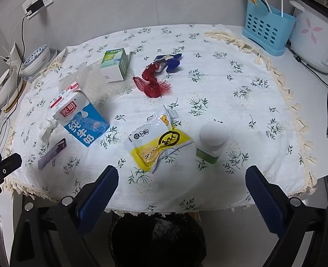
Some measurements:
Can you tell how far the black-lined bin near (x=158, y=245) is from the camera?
537 millimeters
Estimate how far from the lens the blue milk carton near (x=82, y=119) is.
252 millimeters
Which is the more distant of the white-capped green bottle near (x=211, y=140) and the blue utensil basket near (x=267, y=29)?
the blue utensil basket
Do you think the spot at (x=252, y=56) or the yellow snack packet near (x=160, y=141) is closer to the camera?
the yellow snack packet near (x=160, y=141)
